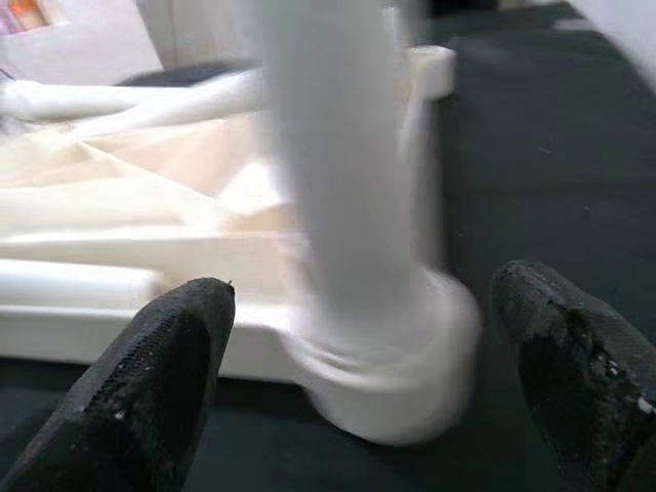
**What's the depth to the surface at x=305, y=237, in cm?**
about 10.3cm

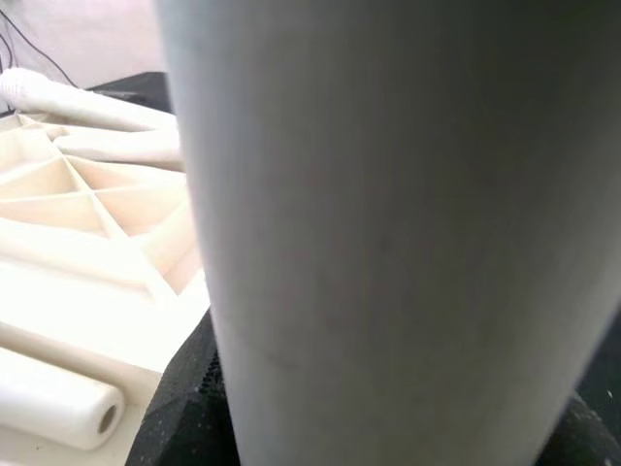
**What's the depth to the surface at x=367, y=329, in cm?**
about 5.3cm

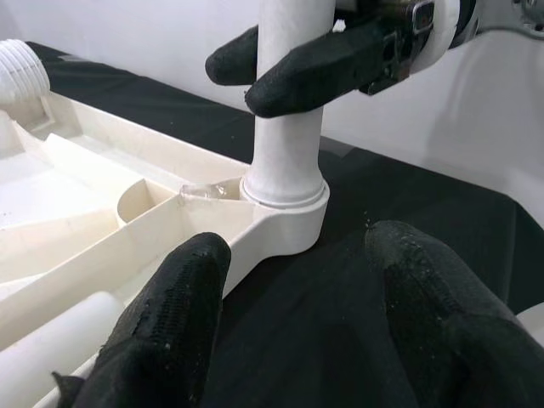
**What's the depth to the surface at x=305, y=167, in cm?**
about 20.4cm

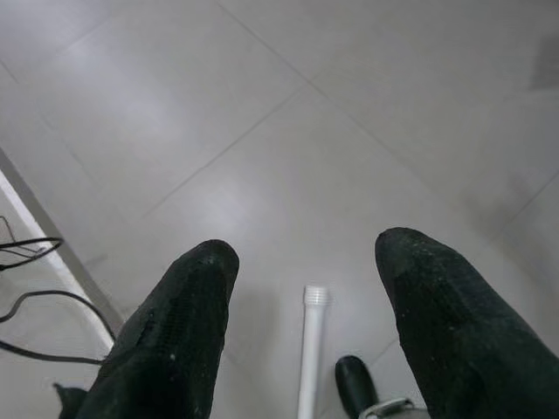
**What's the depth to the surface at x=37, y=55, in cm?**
about 92.6cm

